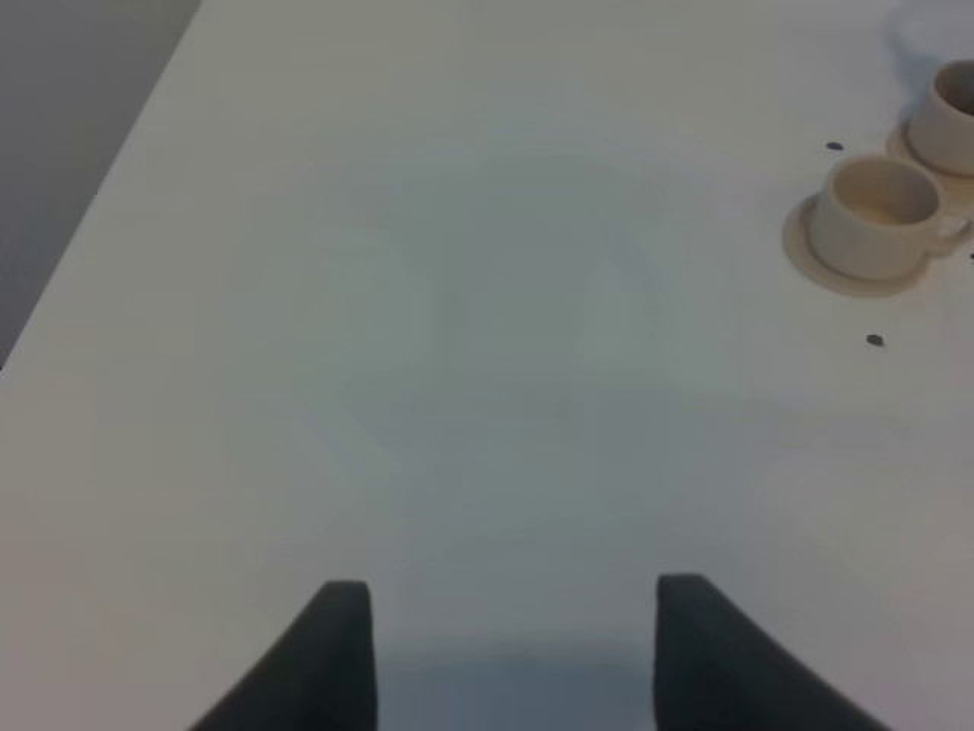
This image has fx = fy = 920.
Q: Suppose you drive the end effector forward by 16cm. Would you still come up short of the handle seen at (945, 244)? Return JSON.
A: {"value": true}
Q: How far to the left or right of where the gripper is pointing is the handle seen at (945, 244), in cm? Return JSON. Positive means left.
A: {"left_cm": -18.5}
